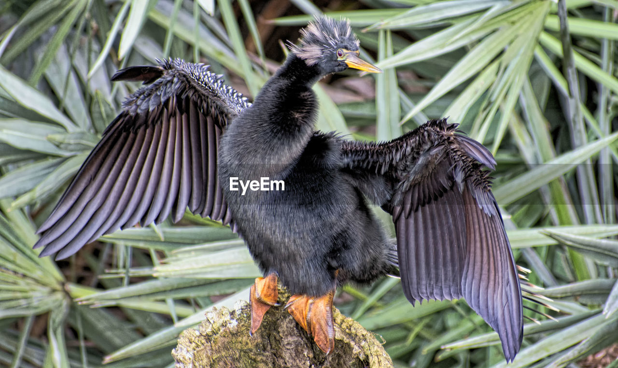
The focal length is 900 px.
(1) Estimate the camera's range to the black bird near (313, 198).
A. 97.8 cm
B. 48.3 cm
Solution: A
